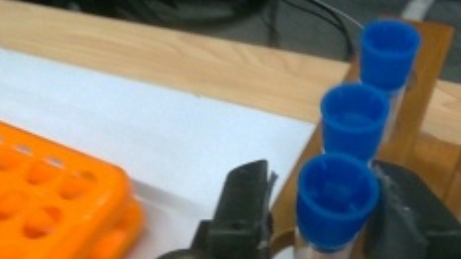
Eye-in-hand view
Prompt: Which way must the orange rack near [0, 218] move to reach the blue cap near [337, 180], left or right?
Response: right

Prompt: The orange rack near [0, 218] stays put; to reach it, must the blue cap near [337, 180] move farther from the camera or closer to it?
Response: farther

Prompt: With the gripper fingers opening to 3 cm, is the blue cap near [337, 180] too wide to fit between them?
Response: no

